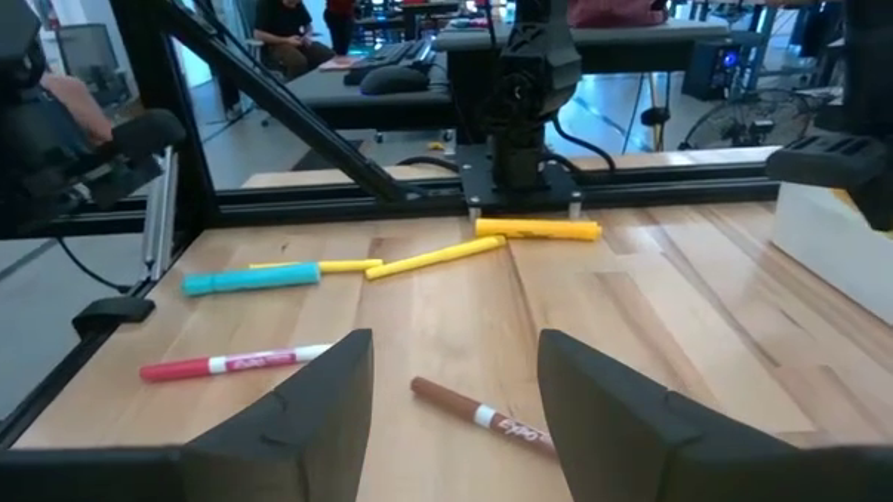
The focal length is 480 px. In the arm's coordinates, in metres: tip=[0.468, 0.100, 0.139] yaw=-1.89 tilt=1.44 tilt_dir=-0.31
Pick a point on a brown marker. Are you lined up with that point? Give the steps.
Brown marker: at (482, 416)
Where the gripper would land if it went straight down: below the picture
Gap right in the picture ≈ 0.019 m
Gap up in the picture ≈ 0.118 m
Picture right, in the arm's axes = (cos(yaw), sin(yaw)) = (cos(-1.89), sin(-1.89)) = (-0.314, -0.949)
Picture up, in the arm's axes = (-sin(yaw), cos(yaw)) = (0.949, -0.314)
Move = gap right · picture right + gap up · picture up = 0.019 · (-0.314, -0.949) + 0.118 · (0.949, -0.314) = (0.106, -0.055) m
Goal = tip + move = (0.468, 0.100) + (0.106, -0.055) = (0.574, 0.045) m
Length of the move = √(0.106² + (-0.055)²) = 0.119 m
Lined up (within 0.02 m)? 0.119 ≥ 0.02, so no
